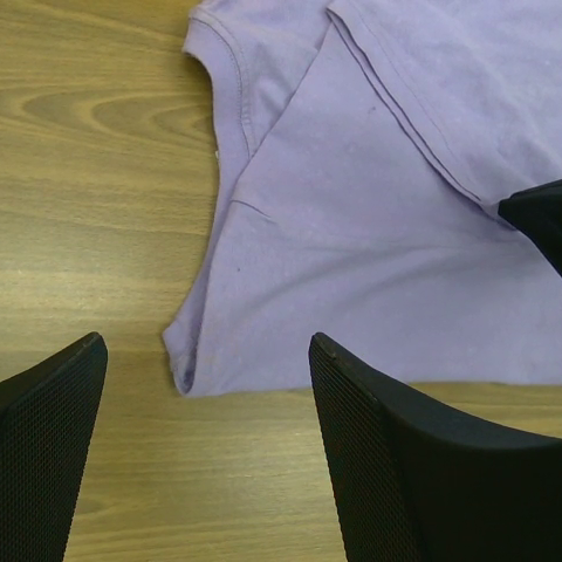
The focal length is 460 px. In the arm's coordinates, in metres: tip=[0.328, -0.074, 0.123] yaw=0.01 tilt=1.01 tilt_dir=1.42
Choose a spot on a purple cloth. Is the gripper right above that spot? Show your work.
Purple cloth: pixel (378, 123)
Spot straight below the gripper: (166, 343)
Gap right in the picture: about 0.132 m
Gap up in the picture: about 0.138 m
Picture right, in the arm's axes = (cos(yaw), sin(yaw)) = (cos(0.01), sin(0.01)) = (1.000, 0.010)
Picture up, in the arm's axes = (-sin(yaw), cos(yaw)) = (-0.010, 1.000)
Move = gap right * picture right + gap up * picture up = 0.132 * (1.000, 0.010) + 0.138 * (-0.010, 1.000) = (0.131, 0.139) m
New position = tip + move = (0.328, -0.074) + (0.131, 0.139) = (0.459, 0.065) m
Length of the move = sqrt(0.131^2 + 0.139^2) = 0.191 m
Lined up (within 0.02 m)? 0.191 >= 0.02, so no
